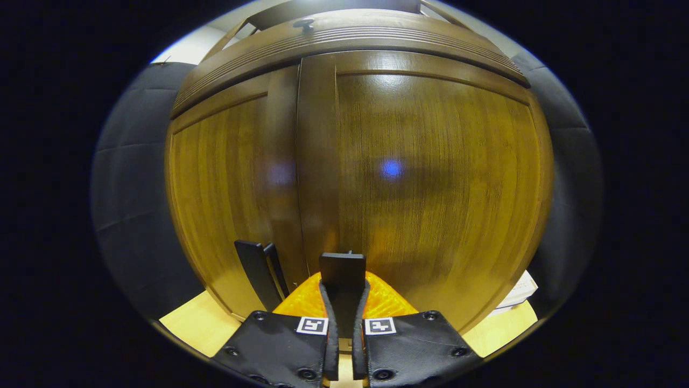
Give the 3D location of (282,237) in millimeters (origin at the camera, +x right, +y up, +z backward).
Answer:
(-52, -37, -133)

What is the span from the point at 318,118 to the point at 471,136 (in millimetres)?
113

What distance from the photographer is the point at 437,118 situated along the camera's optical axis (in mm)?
97

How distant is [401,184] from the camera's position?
115 mm

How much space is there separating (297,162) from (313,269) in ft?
0.33

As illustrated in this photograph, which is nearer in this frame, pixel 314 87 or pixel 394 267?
pixel 314 87

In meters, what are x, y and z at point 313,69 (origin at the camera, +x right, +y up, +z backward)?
(-0.024, 0.110, -0.094)

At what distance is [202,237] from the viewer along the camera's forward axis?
0.17 m

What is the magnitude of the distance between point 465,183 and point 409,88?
8.9 cm

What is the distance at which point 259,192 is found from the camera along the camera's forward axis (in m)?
0.13

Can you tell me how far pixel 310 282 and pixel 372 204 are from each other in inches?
3.07

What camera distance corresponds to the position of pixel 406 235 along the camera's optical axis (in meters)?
0.12

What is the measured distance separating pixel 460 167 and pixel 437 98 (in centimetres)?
6.0

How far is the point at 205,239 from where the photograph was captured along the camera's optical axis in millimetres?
170

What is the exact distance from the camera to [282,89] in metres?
0.10

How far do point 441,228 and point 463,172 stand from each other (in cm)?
5.2

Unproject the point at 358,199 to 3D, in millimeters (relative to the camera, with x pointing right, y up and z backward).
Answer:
(9, -1, -122)

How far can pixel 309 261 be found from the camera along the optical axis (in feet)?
0.44

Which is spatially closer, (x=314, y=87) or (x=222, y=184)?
(x=314, y=87)

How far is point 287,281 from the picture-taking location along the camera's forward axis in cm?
14.7
